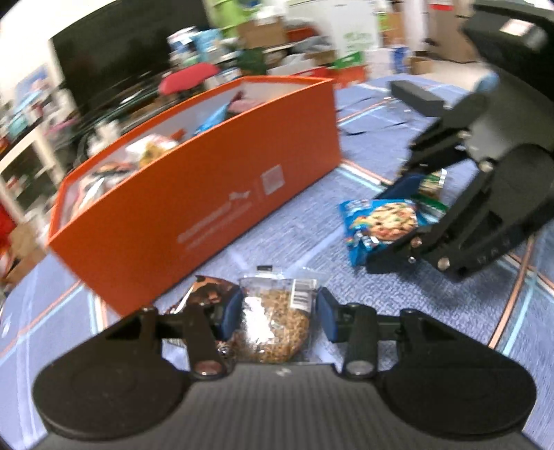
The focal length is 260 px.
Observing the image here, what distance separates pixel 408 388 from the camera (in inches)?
1.93

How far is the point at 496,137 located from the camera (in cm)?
11.0

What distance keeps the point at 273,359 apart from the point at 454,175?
0.26m

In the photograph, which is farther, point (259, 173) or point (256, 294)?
point (259, 173)

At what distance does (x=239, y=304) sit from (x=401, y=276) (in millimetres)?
119

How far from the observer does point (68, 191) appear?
0.22 m

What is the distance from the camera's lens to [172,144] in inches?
8.89

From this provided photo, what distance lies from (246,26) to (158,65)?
0.61 m

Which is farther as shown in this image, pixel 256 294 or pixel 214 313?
pixel 256 294

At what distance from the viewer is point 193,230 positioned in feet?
0.65

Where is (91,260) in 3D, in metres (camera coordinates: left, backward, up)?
(0.140, -0.145, -0.021)

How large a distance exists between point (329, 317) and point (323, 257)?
0.10 metres

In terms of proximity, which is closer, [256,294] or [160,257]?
[256,294]

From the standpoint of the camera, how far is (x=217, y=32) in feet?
3.84

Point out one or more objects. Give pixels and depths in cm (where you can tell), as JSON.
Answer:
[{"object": "orange box", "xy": [215, 207], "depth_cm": 20.2}, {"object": "green packet", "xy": [431, 183]}, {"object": "clear-wrapped oat cookie", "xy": [273, 322]}, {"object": "dark television screen", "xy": [127, 58], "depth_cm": 109.2}]

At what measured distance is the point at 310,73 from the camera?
1348mm

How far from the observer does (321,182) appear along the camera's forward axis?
0.895ft

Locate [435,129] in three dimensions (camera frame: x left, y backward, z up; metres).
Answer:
(-0.120, -0.171, 0.081)
